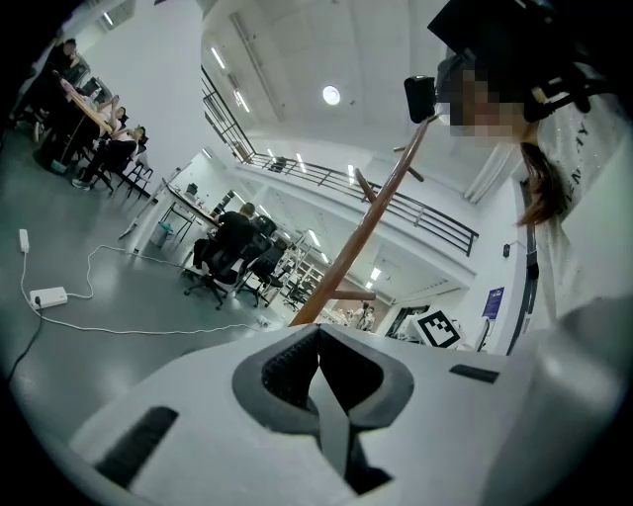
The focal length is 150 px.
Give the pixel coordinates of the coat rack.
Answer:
(366,222)

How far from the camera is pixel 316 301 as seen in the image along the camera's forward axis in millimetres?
262

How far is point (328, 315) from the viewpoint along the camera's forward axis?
4604 mm
